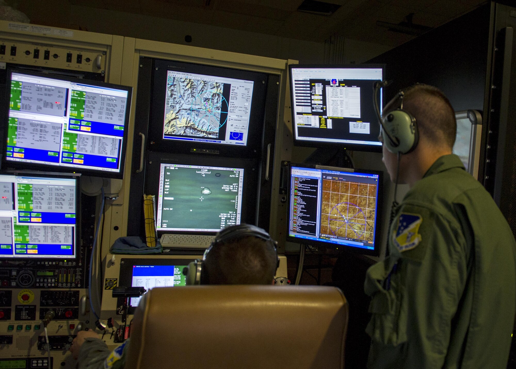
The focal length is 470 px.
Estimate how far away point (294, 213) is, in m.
1.826
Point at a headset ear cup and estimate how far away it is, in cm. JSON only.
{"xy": [400, 131], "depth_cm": 123.2}
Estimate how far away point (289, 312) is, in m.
0.895
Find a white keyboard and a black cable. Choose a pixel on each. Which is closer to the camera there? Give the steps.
White keyboard: pixel (186, 241), depth: about 177.8 cm
Black cable: pixel (393, 203), depth: about 127.1 cm
Comparison: 127.1 < 177.8
Closer: black cable
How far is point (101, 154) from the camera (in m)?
1.630
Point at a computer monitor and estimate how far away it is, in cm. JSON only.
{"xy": [66, 124], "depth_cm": 159.1}
